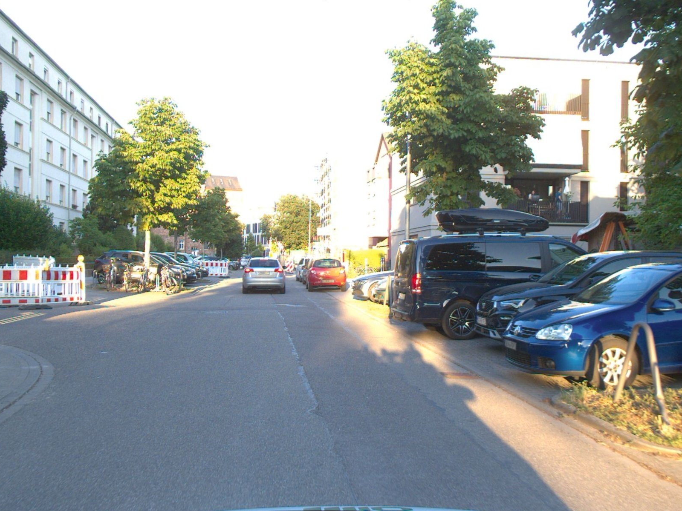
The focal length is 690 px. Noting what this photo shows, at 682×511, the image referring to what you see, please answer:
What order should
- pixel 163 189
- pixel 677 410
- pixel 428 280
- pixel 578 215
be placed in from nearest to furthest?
pixel 677 410
pixel 428 280
pixel 163 189
pixel 578 215

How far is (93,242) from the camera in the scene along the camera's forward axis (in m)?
52.1

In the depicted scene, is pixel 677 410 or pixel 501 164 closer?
pixel 677 410

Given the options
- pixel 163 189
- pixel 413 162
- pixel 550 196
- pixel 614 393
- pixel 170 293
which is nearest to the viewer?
pixel 614 393

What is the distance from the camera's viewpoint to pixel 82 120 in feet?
205

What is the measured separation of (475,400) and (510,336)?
1.52 m

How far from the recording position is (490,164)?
690 inches

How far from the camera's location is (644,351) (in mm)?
8258

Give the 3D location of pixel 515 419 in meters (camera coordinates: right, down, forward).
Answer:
(1.77, 1.58, 7.03)

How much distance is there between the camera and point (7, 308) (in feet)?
63.6

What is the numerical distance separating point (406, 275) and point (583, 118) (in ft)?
95.4

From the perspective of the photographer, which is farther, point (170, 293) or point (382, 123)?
point (170, 293)

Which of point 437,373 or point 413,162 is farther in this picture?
point 413,162

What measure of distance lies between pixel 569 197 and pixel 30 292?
30187 mm

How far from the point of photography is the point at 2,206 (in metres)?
35.1

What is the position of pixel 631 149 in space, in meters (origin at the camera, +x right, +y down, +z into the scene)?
(8.00, -2.79, 19.17)

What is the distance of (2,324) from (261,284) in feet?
41.0

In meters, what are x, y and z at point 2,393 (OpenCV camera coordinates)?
(-3.84, 1.49, 7.70)

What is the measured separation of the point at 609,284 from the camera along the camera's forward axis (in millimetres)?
9600

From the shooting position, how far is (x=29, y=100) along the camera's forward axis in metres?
48.5

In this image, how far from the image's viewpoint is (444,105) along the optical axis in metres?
18.1

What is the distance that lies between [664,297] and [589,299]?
1.22m

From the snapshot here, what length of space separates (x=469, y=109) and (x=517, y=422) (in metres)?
11.9
